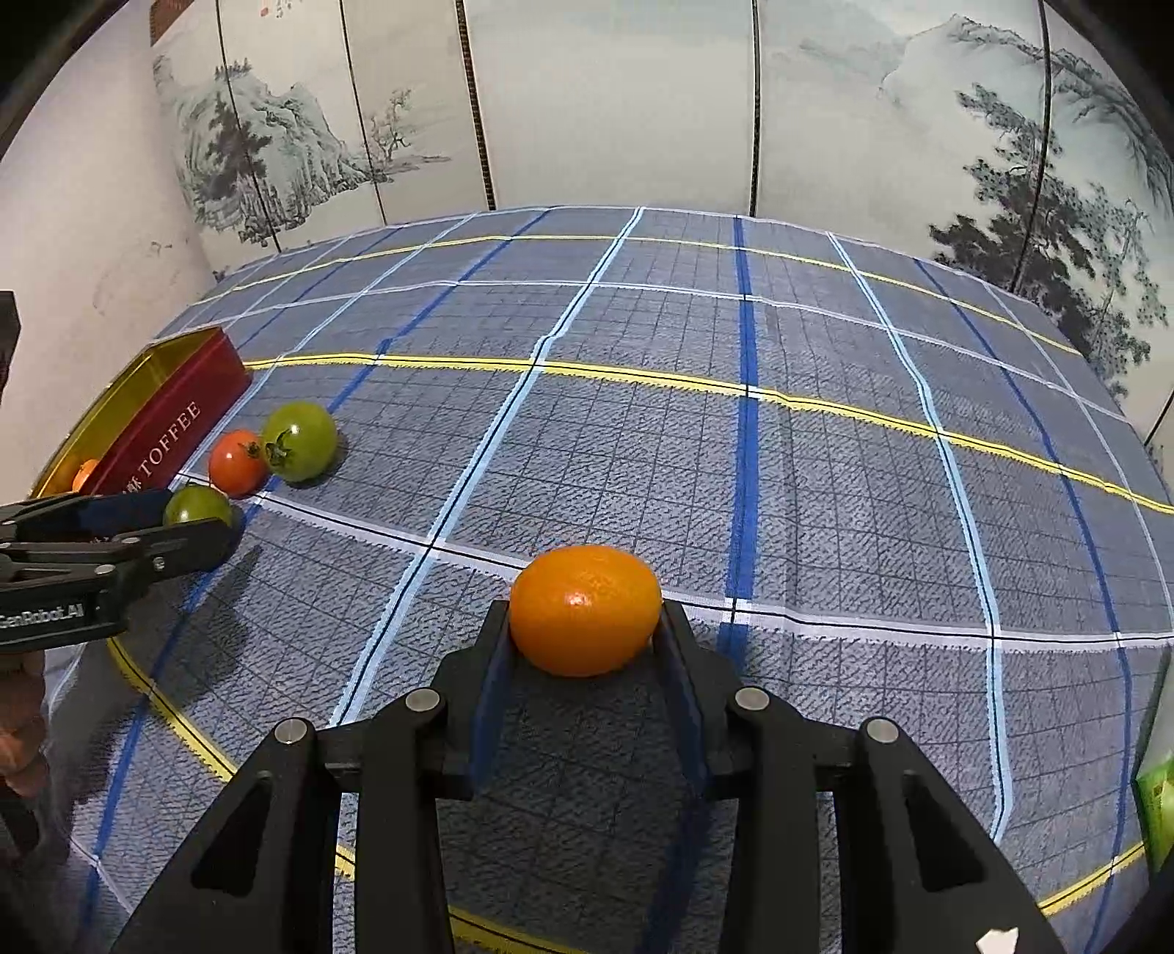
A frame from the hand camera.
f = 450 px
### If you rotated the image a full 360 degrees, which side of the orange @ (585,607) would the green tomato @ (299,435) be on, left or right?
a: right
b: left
b: left

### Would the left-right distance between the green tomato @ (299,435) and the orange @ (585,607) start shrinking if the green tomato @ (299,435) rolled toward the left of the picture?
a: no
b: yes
a: no

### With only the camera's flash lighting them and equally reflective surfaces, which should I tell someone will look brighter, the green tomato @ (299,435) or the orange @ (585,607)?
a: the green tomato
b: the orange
b: the orange

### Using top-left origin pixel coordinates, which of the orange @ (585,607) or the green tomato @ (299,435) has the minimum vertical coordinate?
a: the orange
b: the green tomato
b: the green tomato

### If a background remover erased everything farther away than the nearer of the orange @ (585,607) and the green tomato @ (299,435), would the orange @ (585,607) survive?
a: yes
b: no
a: yes

